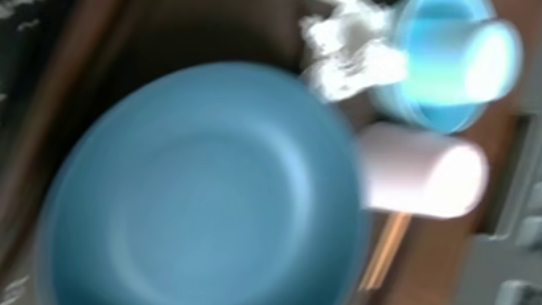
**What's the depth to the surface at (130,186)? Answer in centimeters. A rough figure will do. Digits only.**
26

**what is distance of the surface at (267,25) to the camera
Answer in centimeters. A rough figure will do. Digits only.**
30

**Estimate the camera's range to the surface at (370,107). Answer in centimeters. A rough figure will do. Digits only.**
36

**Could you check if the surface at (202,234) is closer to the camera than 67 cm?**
Yes.

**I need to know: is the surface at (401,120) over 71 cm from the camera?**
No.

